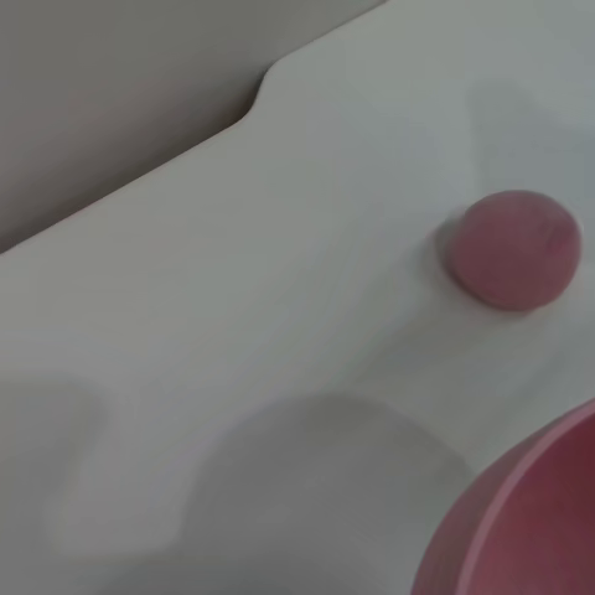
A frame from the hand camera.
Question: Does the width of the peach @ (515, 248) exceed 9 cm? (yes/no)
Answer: No

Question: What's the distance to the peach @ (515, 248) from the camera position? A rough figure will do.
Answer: 38 cm

